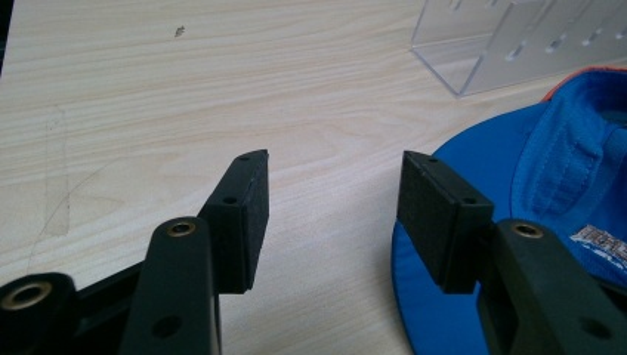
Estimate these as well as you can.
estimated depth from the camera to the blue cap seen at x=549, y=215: 16.0 centimeters
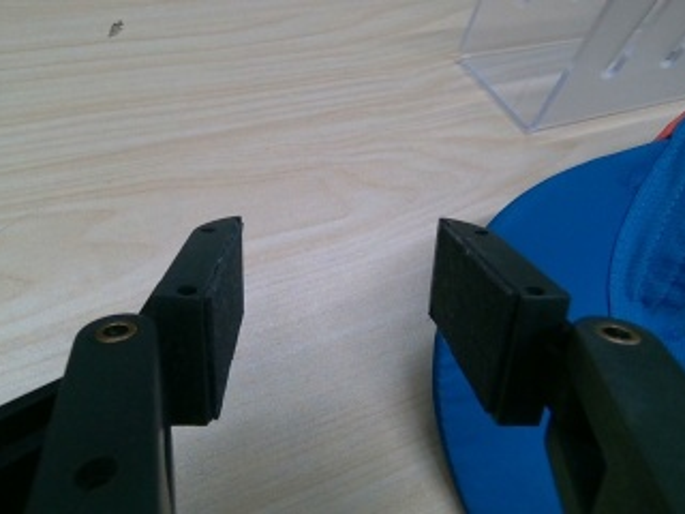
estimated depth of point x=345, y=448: 13.3 centimeters
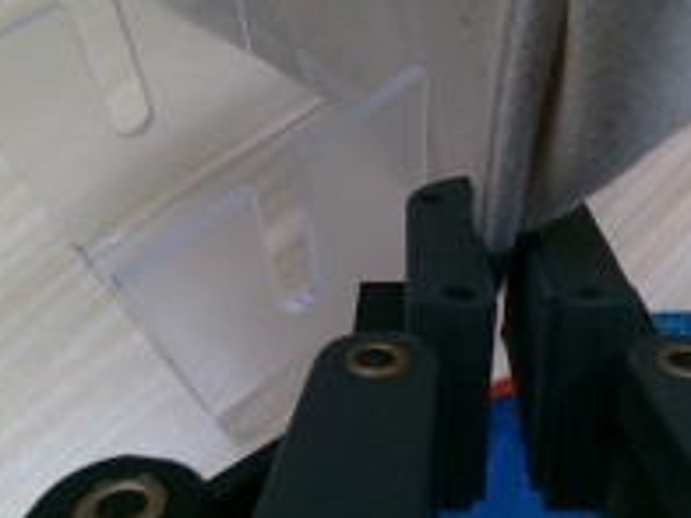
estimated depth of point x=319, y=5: 17.3 centimeters
